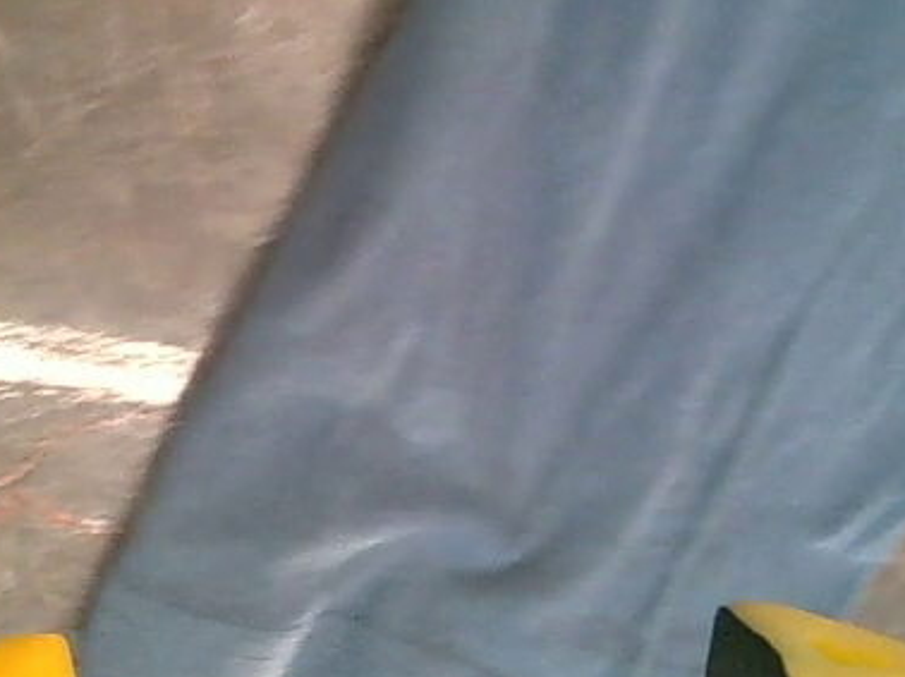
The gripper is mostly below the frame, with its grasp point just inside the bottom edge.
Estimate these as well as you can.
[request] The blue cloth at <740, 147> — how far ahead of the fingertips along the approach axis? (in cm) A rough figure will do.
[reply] 12
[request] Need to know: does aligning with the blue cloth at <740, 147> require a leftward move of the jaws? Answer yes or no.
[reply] no
